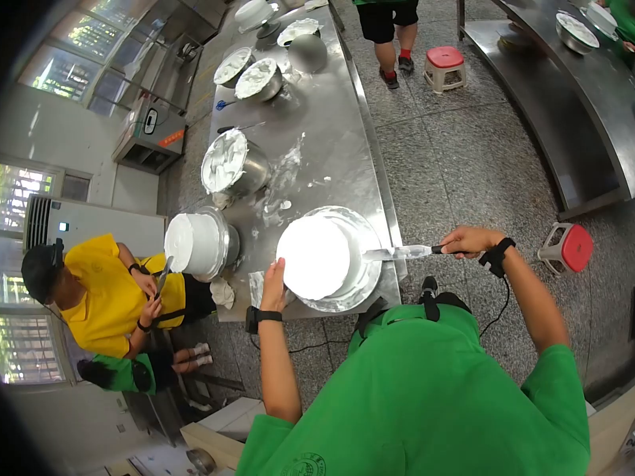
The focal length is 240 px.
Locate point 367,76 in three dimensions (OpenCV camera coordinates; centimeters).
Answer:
(34.6, -123.6, 153.1)

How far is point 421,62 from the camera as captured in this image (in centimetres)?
135.8

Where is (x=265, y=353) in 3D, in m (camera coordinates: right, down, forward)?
(-0.118, 0.249, 0.481)

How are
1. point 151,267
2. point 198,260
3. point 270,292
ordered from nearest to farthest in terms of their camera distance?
point 270,292
point 198,260
point 151,267

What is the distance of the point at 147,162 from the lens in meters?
2.17

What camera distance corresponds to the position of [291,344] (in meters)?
1.61

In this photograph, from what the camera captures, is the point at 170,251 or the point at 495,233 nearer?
the point at 495,233

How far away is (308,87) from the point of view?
0.88m

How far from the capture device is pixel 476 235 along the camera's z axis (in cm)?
43.3

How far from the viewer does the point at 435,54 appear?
1091mm

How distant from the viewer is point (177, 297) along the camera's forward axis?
95.9 cm

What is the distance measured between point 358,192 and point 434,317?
45.3 centimetres

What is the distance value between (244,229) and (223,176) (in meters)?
0.25

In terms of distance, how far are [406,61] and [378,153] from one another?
0.76m

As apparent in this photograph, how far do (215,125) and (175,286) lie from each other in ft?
2.66

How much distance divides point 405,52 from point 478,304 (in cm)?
166.7

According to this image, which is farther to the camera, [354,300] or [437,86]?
[437,86]

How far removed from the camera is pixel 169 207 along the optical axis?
222.0 cm

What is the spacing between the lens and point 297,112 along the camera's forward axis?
0.90m

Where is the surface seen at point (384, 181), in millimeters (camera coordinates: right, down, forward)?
(358, -311, 1265)

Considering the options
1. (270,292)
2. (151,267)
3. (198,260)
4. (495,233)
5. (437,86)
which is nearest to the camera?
(495,233)

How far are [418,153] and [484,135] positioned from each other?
18.66 inches
